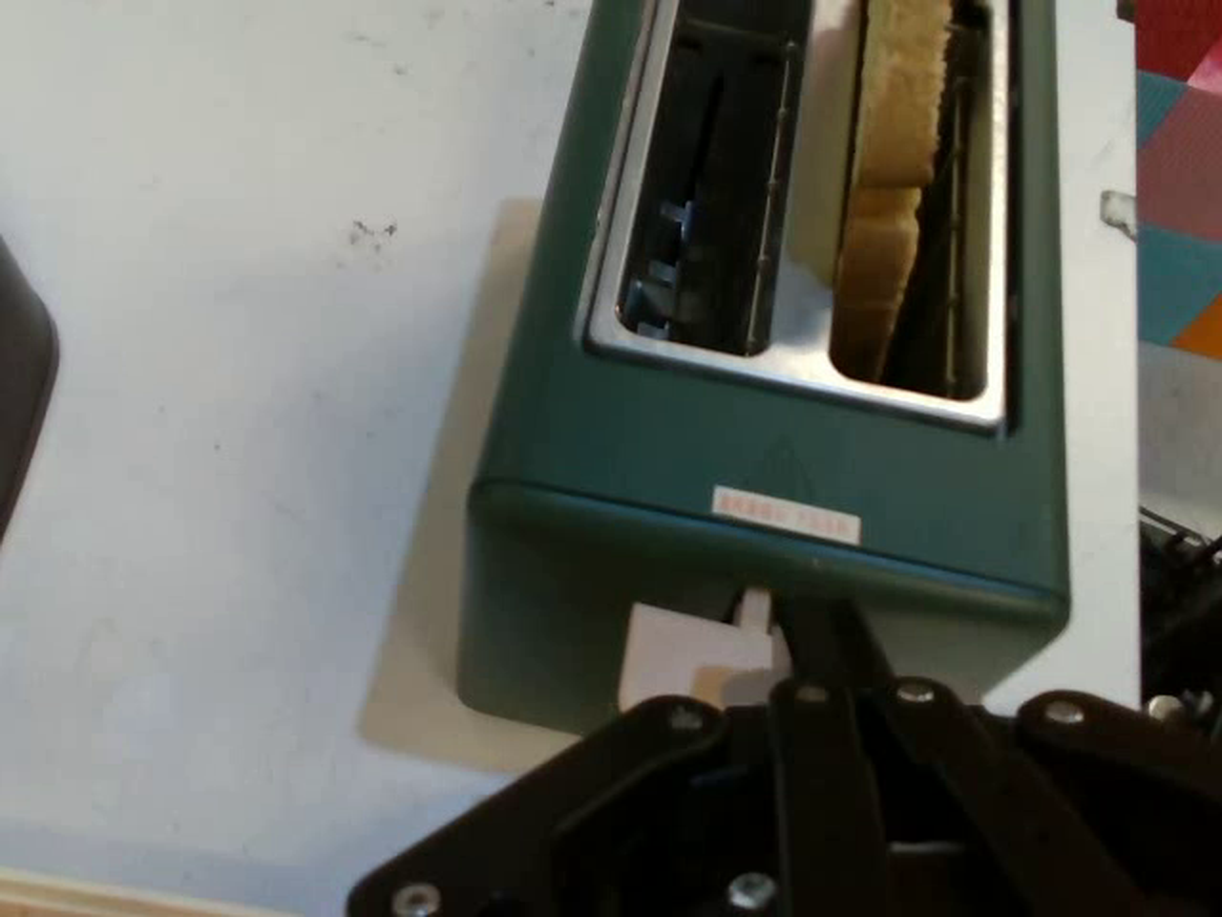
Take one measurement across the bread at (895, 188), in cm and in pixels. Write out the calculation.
Physical size ≈ 1.5 cm
Edge pixels: (851, 183), (921, 191)
Size in the image = sqrt((921 - 851)^2 + (191 - 183)^2) = 70 px
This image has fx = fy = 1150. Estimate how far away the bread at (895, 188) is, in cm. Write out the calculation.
Distance from the camera = focal length * physical size / size in the image = 1150 * 1.5 / 70 = 24.6 cm
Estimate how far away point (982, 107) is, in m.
0.295
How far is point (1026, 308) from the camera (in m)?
0.260
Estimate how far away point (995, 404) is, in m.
0.246
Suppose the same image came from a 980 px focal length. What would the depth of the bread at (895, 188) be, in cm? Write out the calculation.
Distance from the camera = focal length * physical size / size in the image = 980 * 1.5 / 70 = 21.0 cm
